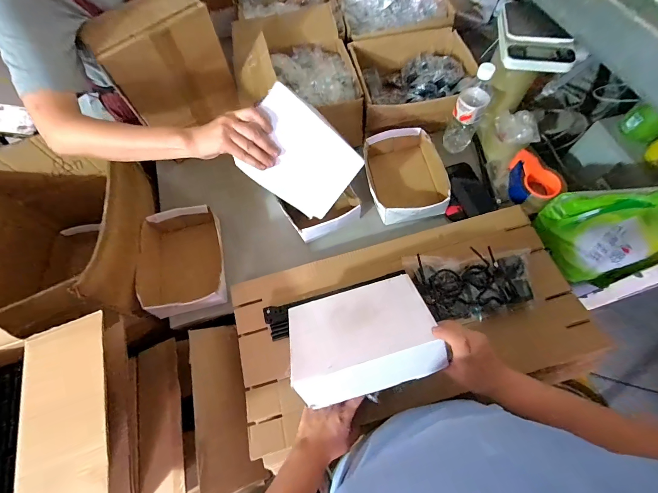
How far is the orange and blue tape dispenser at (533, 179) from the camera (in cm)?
73.9
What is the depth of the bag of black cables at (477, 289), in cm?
59.3
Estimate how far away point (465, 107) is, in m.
0.71
